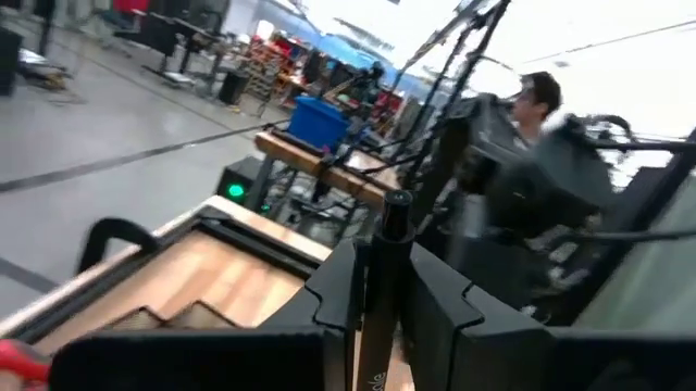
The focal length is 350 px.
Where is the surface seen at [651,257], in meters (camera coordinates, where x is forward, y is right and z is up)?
(2.491, 2.157, -0.425)

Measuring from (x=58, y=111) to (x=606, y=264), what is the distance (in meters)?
3.75

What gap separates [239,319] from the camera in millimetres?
518

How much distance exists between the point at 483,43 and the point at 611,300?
221.0cm

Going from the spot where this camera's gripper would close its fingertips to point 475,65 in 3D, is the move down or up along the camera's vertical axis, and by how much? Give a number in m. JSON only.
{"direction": "up", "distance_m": 0.656}

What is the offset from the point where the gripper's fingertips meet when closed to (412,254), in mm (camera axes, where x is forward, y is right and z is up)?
(-19, 6, 5)

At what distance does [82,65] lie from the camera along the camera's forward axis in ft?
13.87

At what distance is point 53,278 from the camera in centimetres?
144.2

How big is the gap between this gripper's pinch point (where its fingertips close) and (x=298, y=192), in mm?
2902

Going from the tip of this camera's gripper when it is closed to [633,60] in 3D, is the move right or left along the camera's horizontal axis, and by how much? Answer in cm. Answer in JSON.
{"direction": "right", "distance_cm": 289.1}

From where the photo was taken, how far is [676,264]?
92.09 inches

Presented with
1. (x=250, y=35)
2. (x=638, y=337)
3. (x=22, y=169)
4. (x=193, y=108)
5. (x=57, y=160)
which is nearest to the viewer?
(x=638, y=337)

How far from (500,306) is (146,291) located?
1.746 ft

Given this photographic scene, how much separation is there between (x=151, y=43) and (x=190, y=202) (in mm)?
4188

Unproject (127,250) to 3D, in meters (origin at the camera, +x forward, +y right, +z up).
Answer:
(0.520, -0.331, -0.077)

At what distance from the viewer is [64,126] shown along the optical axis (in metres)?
2.71

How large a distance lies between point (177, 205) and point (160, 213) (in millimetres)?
189

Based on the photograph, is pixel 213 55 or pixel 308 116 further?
pixel 213 55

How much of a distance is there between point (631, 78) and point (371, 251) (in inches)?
185.15

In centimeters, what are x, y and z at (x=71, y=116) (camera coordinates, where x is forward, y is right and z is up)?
(290.8, -233.0, 68.4)

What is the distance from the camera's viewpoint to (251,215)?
32.61 inches

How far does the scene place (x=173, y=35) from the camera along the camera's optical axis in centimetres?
537.0

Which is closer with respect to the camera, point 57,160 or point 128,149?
point 57,160

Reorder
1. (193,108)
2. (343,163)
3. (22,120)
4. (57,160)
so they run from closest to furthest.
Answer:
(343,163)
(57,160)
(22,120)
(193,108)

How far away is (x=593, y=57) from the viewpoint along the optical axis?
3971 millimetres

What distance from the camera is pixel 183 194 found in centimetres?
260.2

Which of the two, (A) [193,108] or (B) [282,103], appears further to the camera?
(B) [282,103]
